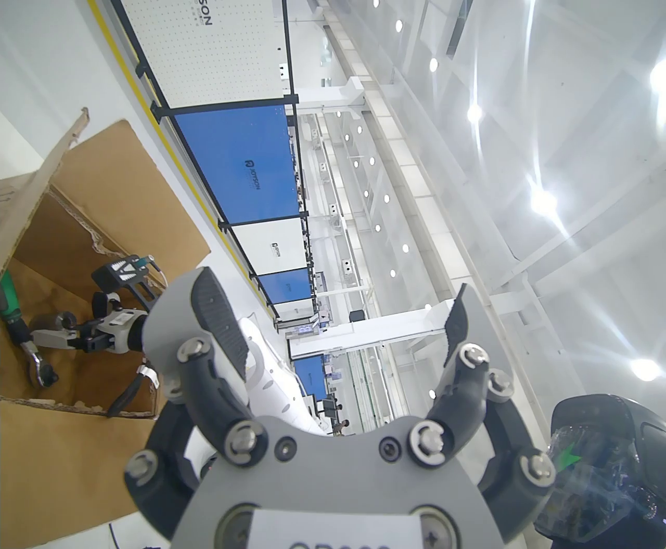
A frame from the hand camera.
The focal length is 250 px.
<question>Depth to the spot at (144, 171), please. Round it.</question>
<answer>Roughly 36cm.</answer>
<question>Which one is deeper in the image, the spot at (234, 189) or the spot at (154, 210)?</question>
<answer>I'd go with the spot at (234, 189).</answer>
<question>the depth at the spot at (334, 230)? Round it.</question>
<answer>Roughly 846cm from the viewpoint.</answer>
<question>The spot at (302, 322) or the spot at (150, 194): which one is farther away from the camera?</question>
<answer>Looks like the spot at (302, 322).</answer>
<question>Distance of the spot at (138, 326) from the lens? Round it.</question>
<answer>36cm or so.</answer>
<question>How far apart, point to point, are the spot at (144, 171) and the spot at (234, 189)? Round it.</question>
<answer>Around 267cm, point to point.</answer>
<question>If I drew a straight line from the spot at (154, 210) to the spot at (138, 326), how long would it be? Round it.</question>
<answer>Looks like 19cm.</answer>
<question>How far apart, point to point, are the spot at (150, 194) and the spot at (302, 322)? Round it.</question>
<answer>It's about 620cm.</answer>
